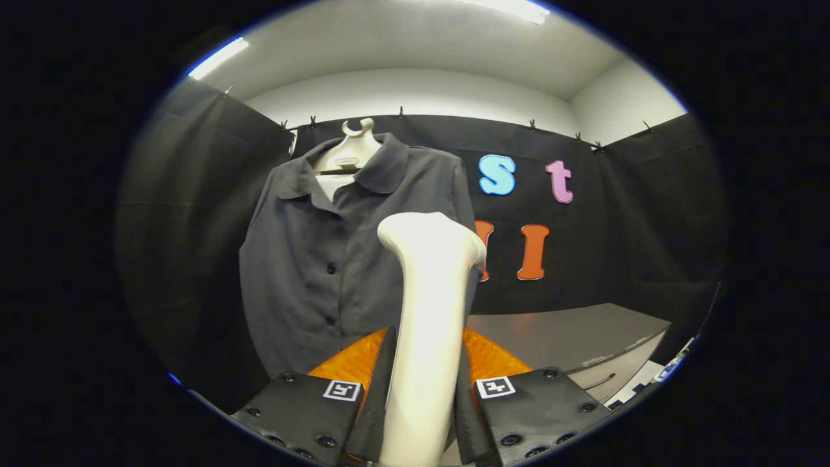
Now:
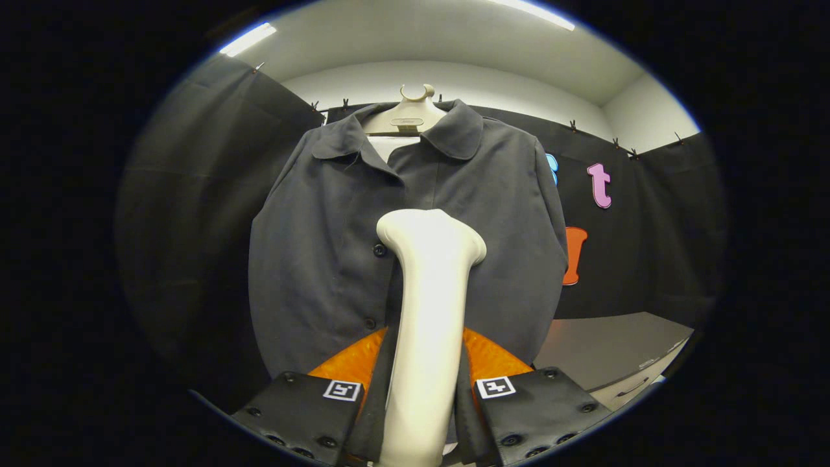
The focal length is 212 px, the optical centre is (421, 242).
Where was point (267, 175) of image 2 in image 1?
[244, 198]
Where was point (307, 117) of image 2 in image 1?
[277, 136]
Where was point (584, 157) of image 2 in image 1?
[543, 155]
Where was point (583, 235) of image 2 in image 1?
[545, 231]
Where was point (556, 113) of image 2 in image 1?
[517, 113]
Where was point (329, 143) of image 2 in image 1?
[289, 184]
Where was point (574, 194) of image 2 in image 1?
[537, 192]
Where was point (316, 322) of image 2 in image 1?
[294, 323]
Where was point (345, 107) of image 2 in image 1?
[313, 125]
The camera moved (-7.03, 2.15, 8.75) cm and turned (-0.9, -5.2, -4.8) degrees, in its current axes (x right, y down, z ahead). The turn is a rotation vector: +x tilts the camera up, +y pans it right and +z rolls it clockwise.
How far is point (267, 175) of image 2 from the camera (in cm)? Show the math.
Same point in image 1: (244, 198)
Lens distortion: too large to triangulate
Estimated depth ~ 73.1 cm
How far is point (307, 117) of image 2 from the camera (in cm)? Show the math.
Same point in image 1: (277, 136)
Lens distortion: too large to triangulate
Estimated depth ~ 95.2 cm
